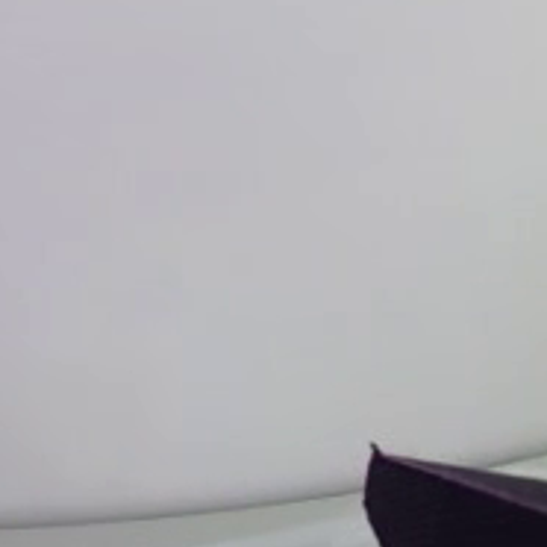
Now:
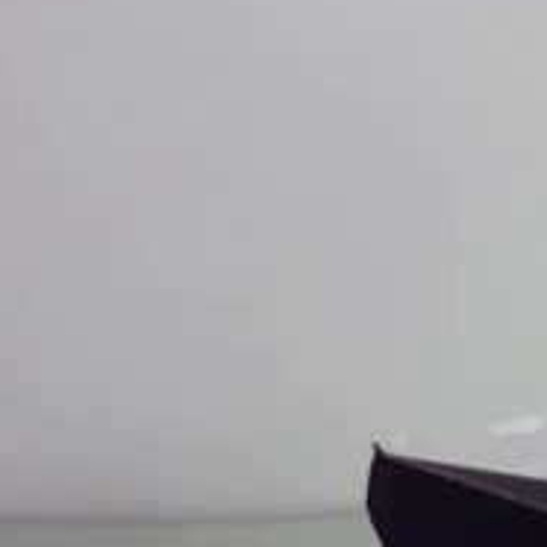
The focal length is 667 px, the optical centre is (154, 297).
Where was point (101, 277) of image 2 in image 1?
out of view
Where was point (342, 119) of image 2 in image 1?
out of view
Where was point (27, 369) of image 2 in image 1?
out of view
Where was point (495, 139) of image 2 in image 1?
[341, 18]
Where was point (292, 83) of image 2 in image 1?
out of view
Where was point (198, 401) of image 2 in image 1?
out of view
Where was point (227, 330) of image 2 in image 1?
out of view
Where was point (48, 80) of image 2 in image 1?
out of view
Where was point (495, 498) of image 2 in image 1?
on the gripper
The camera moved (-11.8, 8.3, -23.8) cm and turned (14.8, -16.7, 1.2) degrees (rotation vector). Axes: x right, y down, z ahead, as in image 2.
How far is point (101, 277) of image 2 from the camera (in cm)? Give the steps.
Same point in image 1: out of view, so can't triangulate
Estimated depth: about 75.0 cm
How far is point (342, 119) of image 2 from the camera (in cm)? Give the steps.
Same point in image 1: out of view, so can't triangulate
Estimated depth: about 70.9 cm
